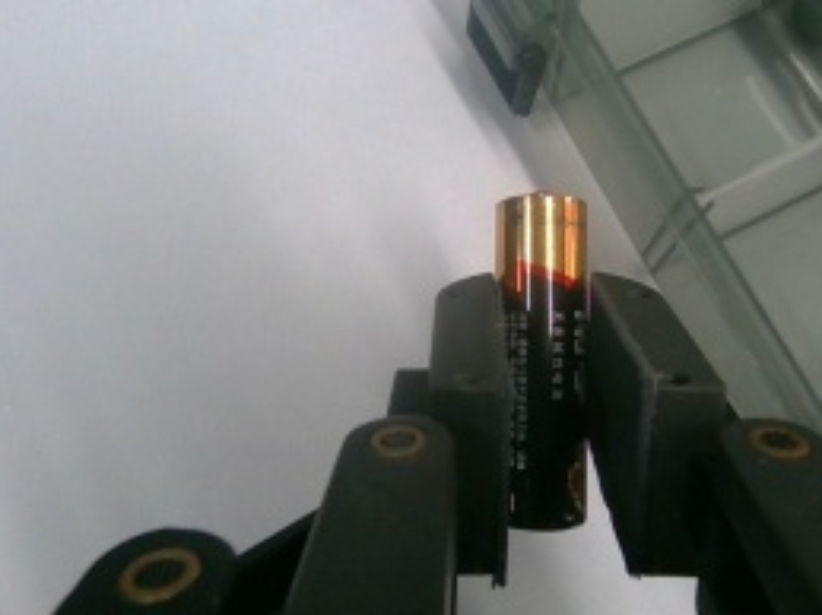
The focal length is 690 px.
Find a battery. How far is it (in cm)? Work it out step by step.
Position in the image: (541, 217)
Opposite edges: (539, 194), (549, 527)
Span in pixels = √((549 − 539)² + (527 − 194)²) = 333 px
True span ≈ 4.3 cm
Distance = focal length × true span ÷ span in pixels = 690 × 4.3 ÷ 333 = 8.9 cm
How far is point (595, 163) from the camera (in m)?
0.156
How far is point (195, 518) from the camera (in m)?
0.151
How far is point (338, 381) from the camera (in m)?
0.157
